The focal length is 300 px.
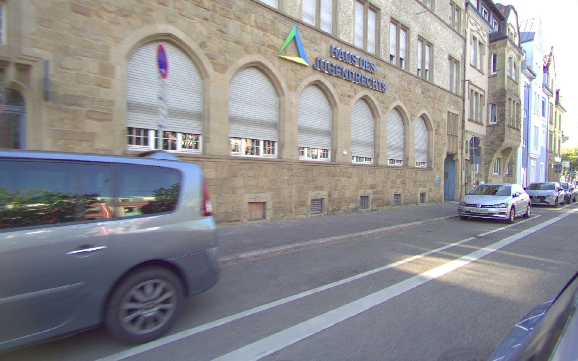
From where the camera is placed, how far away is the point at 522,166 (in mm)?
28173

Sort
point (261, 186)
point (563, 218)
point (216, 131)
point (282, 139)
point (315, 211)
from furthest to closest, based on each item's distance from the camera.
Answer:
point (563, 218)
point (315, 211)
point (282, 139)
point (261, 186)
point (216, 131)

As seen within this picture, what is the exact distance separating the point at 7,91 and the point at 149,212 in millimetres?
5367

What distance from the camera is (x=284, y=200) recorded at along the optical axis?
9740 millimetres

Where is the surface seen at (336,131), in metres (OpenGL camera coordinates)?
(1.97, 1.70, -11.49)

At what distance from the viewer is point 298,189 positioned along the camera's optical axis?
10.2 metres

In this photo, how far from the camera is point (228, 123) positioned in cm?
874

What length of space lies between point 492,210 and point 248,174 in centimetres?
881

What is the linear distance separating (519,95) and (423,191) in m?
15.1

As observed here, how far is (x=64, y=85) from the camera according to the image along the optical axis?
19.8ft

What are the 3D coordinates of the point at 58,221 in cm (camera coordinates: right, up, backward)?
(-183, -35, -241)

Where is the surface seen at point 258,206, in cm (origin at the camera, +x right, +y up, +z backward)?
(-83, -90, -940)

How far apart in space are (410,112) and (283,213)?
919 cm

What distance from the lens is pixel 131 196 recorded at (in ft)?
9.33

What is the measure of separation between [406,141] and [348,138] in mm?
4848

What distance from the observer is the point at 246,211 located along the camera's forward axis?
886 cm

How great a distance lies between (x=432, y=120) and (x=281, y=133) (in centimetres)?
1080

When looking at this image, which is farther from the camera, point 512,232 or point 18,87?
point 512,232

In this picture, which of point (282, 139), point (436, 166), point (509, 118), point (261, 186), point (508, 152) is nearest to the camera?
point (261, 186)

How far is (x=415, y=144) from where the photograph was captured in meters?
15.4

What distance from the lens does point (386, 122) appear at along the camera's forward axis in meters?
13.6

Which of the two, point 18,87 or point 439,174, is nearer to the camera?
point 18,87

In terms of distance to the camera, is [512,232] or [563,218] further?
[563,218]
